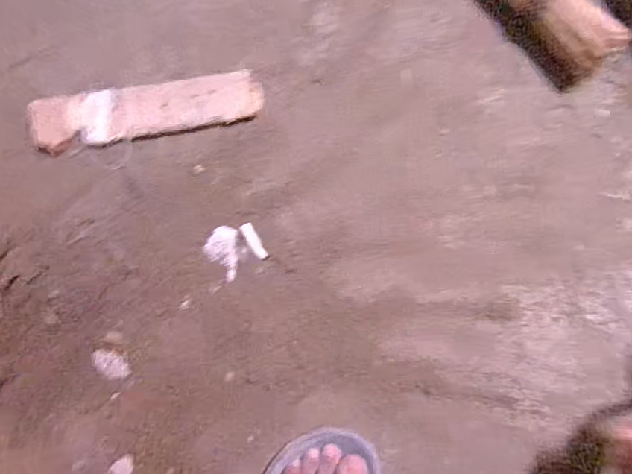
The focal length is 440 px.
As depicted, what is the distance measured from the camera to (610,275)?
46.1 cm

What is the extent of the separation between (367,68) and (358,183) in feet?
0.445

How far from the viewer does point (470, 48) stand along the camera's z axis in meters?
0.488

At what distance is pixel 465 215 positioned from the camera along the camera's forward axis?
1.559ft

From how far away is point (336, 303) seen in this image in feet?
1.602

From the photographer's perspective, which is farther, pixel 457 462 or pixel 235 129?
pixel 235 129

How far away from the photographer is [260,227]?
1.619ft

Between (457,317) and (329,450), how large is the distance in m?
0.198

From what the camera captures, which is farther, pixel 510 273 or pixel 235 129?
pixel 235 129

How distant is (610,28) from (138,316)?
0.568m

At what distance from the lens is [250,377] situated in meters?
0.468

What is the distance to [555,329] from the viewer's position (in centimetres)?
45.8

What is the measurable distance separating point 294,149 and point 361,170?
0.082 meters

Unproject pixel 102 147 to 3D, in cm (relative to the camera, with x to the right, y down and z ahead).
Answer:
(-26.1, -10.9, 53.5)

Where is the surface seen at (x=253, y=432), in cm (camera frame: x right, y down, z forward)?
(-7.0, 21.7, 48.6)

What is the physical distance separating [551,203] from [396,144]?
0.585ft

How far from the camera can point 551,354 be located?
45.8 centimetres

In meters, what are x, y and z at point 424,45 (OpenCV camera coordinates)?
(0.124, -0.219, 0.501)

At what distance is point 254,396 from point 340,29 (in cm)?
43.4

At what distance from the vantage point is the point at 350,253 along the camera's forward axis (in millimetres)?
495
